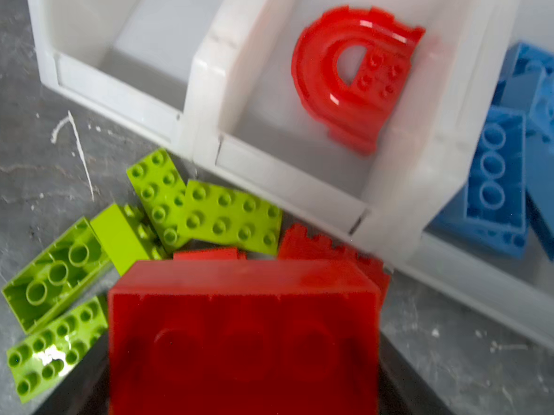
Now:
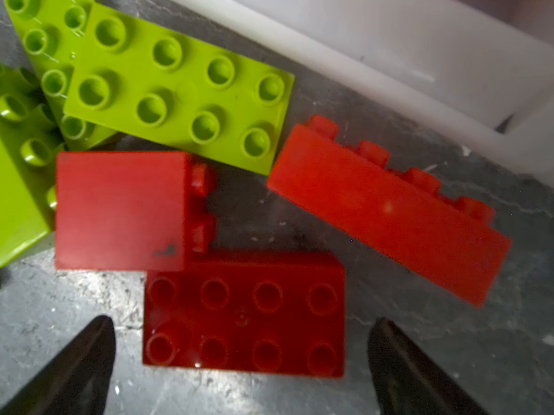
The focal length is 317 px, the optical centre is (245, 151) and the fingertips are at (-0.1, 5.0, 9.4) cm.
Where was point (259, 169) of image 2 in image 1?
[271, 252]
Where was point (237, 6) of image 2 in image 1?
[234, 176]
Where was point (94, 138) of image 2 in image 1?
[179, 242]
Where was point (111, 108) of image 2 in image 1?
[200, 229]
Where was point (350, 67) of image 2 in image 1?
[285, 204]
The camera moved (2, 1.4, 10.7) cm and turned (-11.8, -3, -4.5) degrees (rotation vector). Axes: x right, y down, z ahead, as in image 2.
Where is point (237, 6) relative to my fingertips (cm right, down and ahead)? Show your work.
In image 1: (234, 176)
Lens distortion: small, but non-square pixels can throw off triangulation
Estimated depth ≈ 8.6 cm
Right of the camera ≈ -0.2 cm
Down from the camera ≈ -3.7 cm
Offset = (right, down, depth) − fingertips = (-0.2, -3.7, 8.6) − (-0.1, 5.0, 9.4) = (-0.1, -8.7, -0.8) cm
Would the fingertips close on that exact spot? no
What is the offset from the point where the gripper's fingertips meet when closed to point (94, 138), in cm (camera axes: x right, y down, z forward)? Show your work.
In image 1: (179, 242)
Lens distortion: small
Corrected for the turn = (179, 242) rotated by (11.8, 3, 4.5) degrees = (194, 169)
Shift in x = 194 − 94 = 100 px
Pixels from centre = 194 − 245 = -51 px
Depth = (focal length × move right − pixels from centre × move ahead) / shift = (317 × 2 − (-51) × 10.7) / 100 = (634 − (-545.7)) / 100 = 1179.7 / 100 = 11.8 cm
Right of the camera = (x − centre x) × depth / focal length = (94 − 245) × 11.8 / 317 = -5.6 cm
Down from the camera = (y − centre y) × depth / focal length = (138 − 151) × 11.8 / 317 = -0.5 cm
Offset = (right, down, depth) − fingertips = (-5.6, -0.5, 11.8) − (-0.1, 5.0, 9.4) = (-5.5, -5.5, 2.4) cm
Would the fingertips close on that exact spot? no
